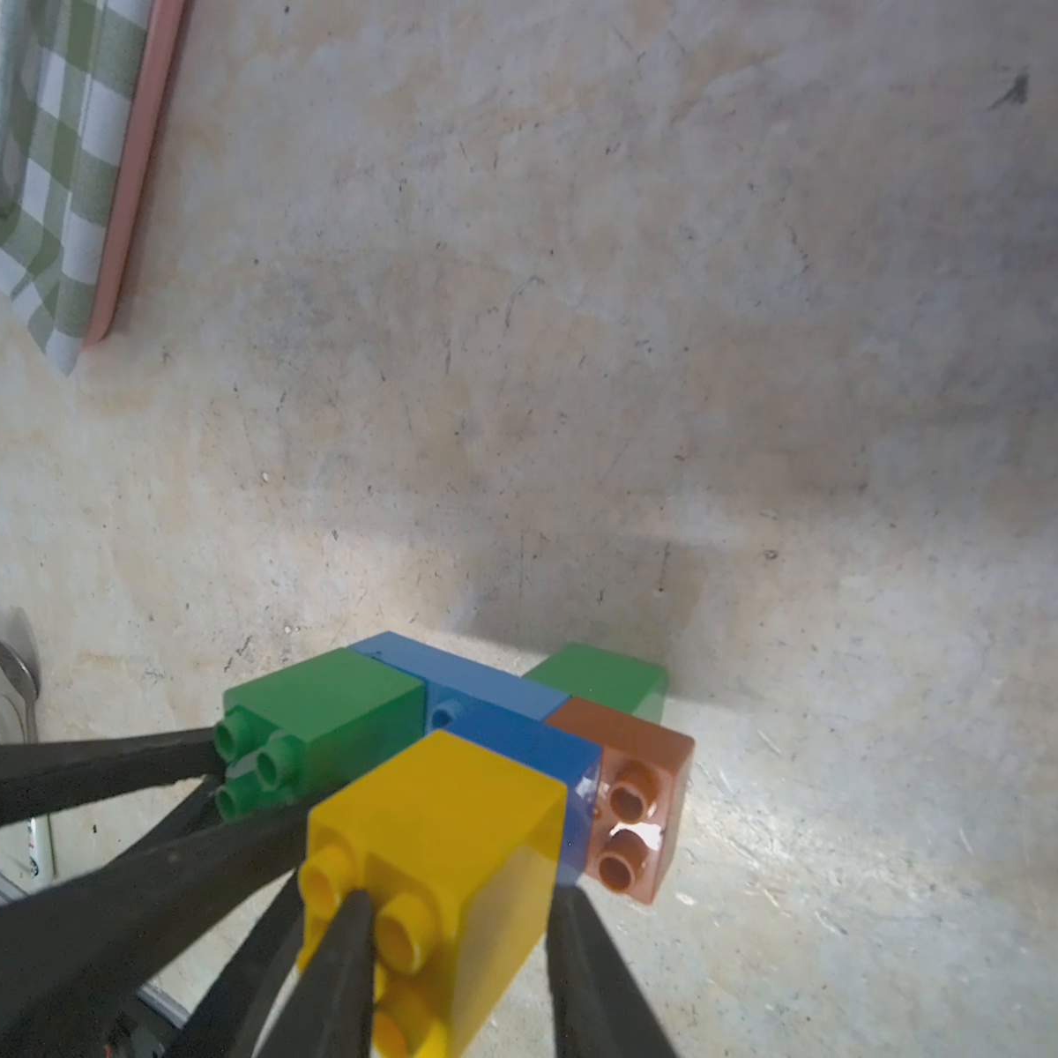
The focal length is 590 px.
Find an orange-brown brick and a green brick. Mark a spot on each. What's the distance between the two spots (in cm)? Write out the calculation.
Orange-brown brick: pixel (644, 751), depth ≈ 12.1 cm
Green brick: pixel (315, 721), depth ≈ 12.2 cm
Offset across the image ≈ 6.8 cm
Depth offset = 12.2 - 12.1 = 0.1 cm
Distance = sqrt(offset across the image^2 + depth offset^2) = sqrt(6.8^2 + 0.1^2) = 6.8 cm
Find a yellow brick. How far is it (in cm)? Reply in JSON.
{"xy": [443, 831], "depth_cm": 9.1}
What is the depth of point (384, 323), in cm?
21.8
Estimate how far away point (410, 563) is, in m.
0.226
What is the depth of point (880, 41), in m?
0.136
